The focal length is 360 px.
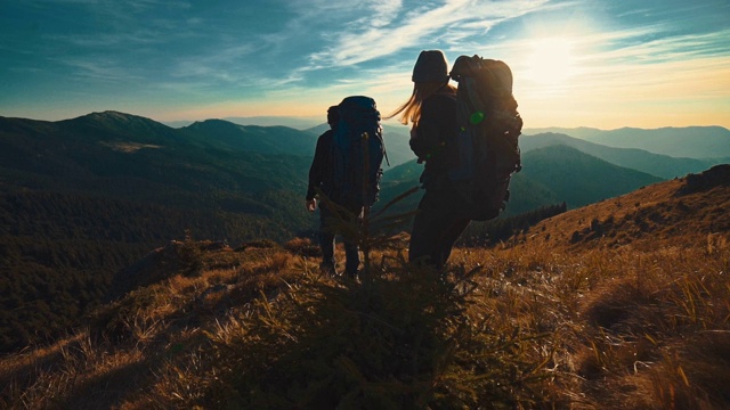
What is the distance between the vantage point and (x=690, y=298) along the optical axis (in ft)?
6.77

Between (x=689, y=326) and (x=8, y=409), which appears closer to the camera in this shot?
(x=689, y=326)

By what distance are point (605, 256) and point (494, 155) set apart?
4.35 m

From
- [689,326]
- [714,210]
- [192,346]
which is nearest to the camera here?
[689,326]

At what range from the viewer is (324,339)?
1613 mm

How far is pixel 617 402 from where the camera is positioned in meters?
1.57

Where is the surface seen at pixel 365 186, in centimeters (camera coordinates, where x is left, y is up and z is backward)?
(0, 9, -166)

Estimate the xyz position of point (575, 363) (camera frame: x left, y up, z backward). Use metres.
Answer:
(-1.20, -0.91, -2.08)

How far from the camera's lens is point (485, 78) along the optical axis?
3.09 meters

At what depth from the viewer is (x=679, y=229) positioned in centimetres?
3191

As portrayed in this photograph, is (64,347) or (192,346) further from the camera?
(64,347)

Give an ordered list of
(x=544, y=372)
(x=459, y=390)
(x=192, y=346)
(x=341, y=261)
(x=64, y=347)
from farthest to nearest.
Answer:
1. (x=341, y=261)
2. (x=64, y=347)
3. (x=192, y=346)
4. (x=544, y=372)
5. (x=459, y=390)

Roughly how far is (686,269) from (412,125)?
276cm

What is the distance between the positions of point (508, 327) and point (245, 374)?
5.35ft

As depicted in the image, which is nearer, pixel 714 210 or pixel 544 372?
pixel 544 372

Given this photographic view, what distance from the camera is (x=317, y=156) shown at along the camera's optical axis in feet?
19.7

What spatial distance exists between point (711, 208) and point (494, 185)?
4612cm

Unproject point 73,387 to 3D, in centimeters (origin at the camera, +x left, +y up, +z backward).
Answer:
(246, -155, -307)

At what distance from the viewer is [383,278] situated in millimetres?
1790

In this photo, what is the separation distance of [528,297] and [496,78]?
198cm

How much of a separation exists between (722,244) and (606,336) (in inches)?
163

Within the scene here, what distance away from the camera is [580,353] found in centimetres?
216

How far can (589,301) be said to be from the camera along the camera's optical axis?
117 inches
